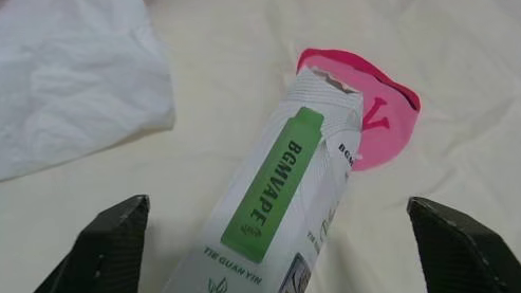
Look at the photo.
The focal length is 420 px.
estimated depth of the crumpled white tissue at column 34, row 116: 14.9 centimetres
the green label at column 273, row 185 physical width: 1.5 centimetres
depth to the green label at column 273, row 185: 15.6 centimetres
